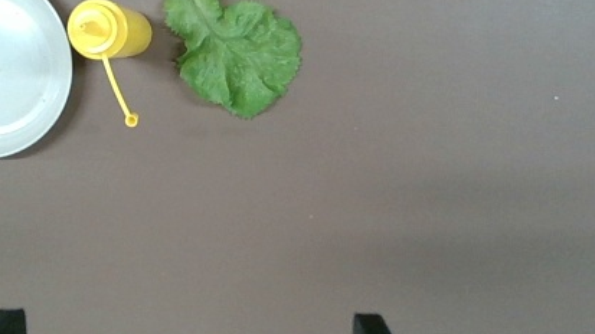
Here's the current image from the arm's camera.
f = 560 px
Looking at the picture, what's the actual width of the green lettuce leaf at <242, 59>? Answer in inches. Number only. 5.7
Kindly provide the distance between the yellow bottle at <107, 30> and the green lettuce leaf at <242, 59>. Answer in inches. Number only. 6.9
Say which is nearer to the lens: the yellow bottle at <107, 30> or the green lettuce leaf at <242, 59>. yellow bottle
